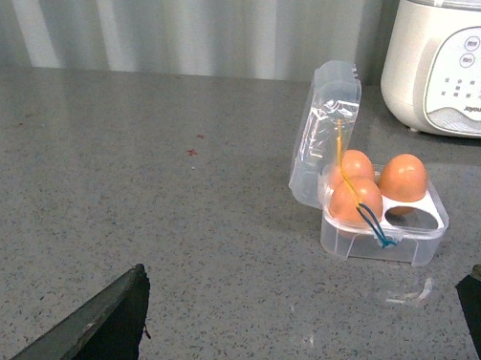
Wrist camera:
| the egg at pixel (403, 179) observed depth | 33.0 centimetres |
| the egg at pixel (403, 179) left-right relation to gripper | right |
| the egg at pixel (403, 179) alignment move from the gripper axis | right: 10.7 centimetres / down: 8.1 centimetres |
